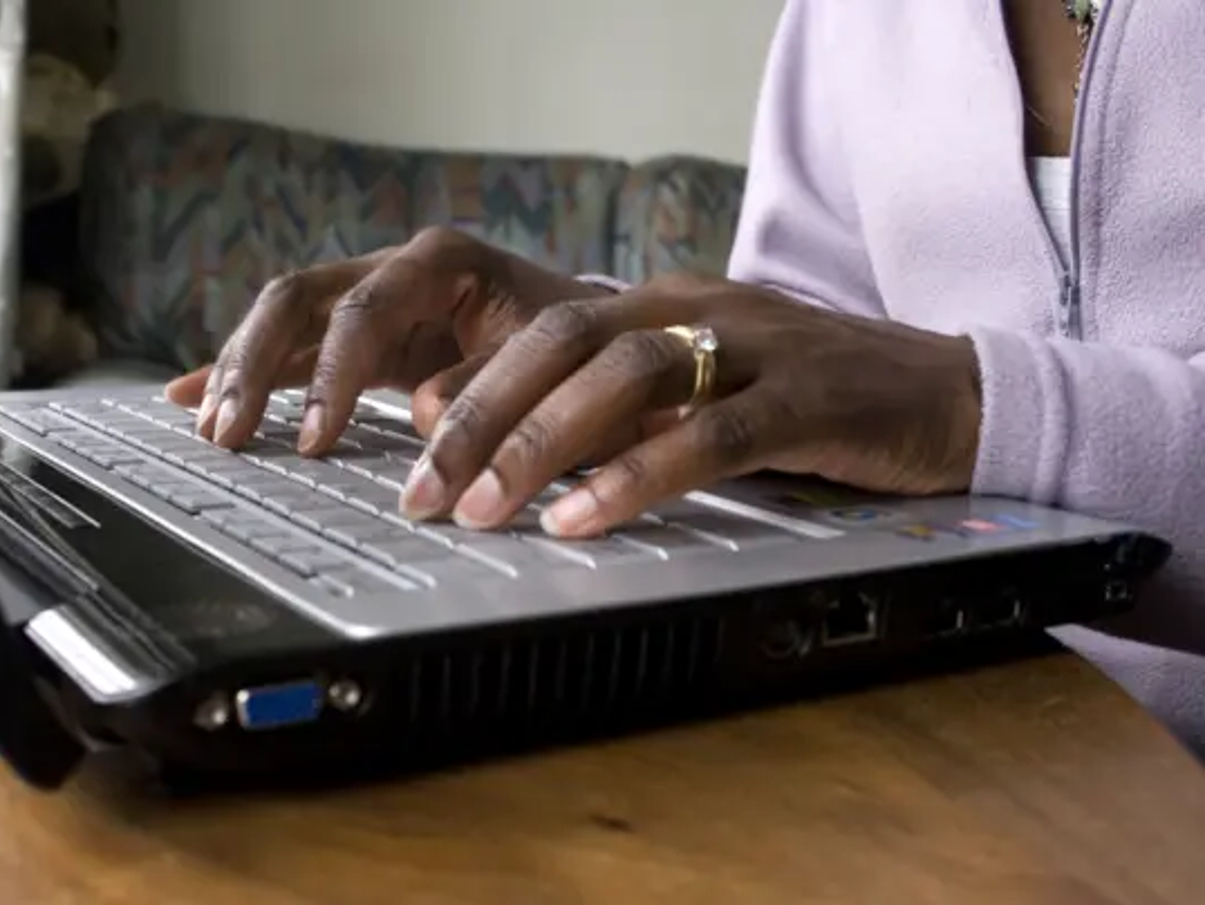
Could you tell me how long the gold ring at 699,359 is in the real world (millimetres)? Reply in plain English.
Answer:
It's about 20 mm long.
